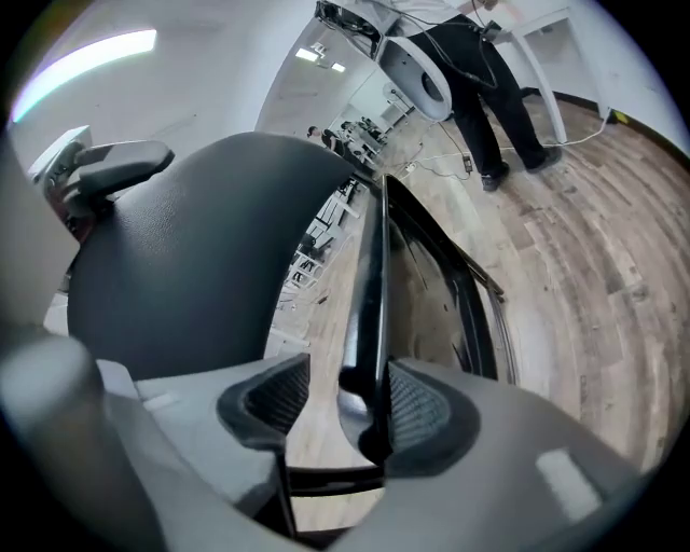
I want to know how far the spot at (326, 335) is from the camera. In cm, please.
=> about 173.8 cm
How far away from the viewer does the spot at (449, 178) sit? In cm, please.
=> about 126.5 cm
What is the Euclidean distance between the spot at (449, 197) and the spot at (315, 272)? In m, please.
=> about 2.587 m
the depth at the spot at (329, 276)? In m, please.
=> about 2.547 m
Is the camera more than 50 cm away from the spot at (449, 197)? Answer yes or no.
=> yes
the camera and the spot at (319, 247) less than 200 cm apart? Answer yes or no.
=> no
